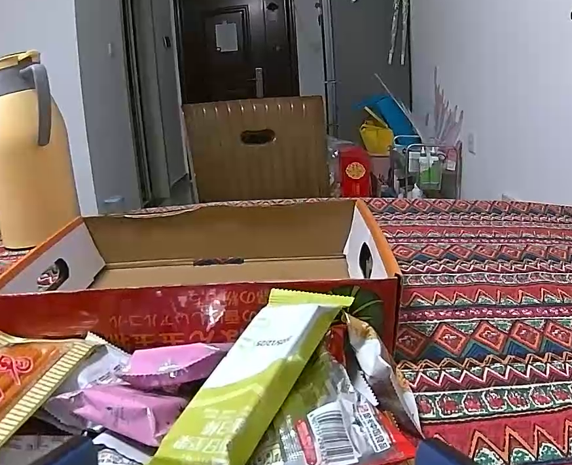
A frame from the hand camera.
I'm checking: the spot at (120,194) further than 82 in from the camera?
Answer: yes
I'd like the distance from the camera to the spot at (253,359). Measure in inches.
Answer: ~9.7 in
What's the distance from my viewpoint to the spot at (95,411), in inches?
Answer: ~9.5 in
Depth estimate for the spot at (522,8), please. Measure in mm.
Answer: ~1321 mm
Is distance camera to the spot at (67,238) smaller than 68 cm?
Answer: yes
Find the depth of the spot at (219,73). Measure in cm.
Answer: ~483.2 cm
